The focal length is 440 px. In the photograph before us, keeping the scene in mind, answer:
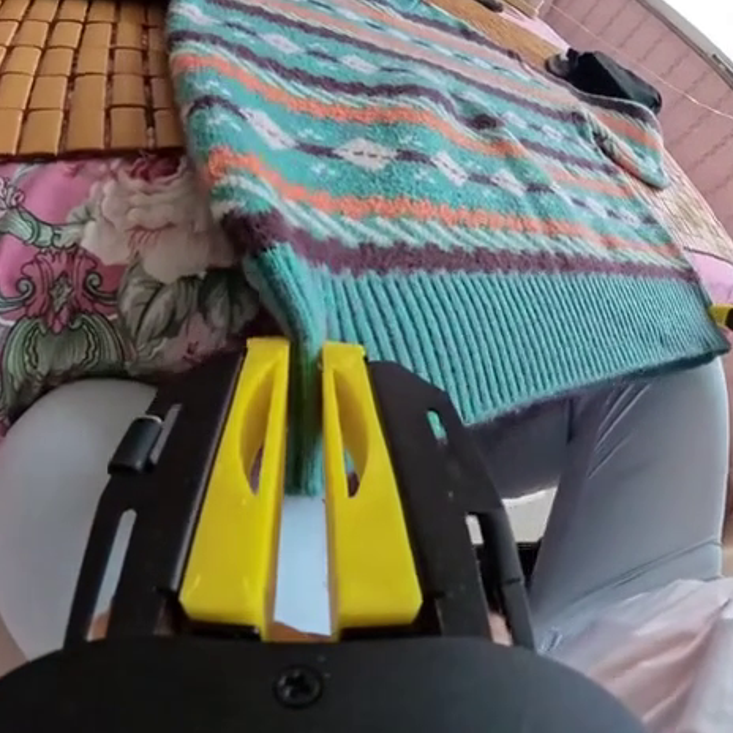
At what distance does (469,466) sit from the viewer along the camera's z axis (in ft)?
0.289

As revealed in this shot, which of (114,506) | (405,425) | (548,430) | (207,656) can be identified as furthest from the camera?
(548,430)

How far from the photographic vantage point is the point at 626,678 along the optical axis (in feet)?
0.692

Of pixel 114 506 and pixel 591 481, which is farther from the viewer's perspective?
pixel 591 481

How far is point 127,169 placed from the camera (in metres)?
0.203

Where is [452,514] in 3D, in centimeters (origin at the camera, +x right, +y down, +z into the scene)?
(1.6, 2.7, 7.8)

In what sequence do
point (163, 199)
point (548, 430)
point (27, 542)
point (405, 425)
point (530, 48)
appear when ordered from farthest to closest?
point (530, 48)
point (548, 430)
point (163, 199)
point (27, 542)
point (405, 425)

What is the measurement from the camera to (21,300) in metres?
0.167

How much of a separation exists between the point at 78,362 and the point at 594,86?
40.71 inches

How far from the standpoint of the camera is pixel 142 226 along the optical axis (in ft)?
0.648

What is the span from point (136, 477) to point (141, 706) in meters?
0.044

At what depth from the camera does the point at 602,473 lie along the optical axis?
45.8cm

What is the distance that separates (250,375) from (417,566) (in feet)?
0.194

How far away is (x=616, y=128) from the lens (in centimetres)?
71.2

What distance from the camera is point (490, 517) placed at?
0.079 m

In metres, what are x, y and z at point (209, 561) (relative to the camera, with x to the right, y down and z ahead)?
(-0.025, 0.032, 0.066)

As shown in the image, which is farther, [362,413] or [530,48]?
[530,48]

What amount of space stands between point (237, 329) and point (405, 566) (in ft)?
0.601

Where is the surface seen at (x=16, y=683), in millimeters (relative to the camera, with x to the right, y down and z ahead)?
(-45, 44, 39)

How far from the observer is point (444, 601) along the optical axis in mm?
65

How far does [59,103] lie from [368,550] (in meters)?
0.293

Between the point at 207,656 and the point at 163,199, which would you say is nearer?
the point at 207,656

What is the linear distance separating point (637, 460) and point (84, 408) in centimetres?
50.2
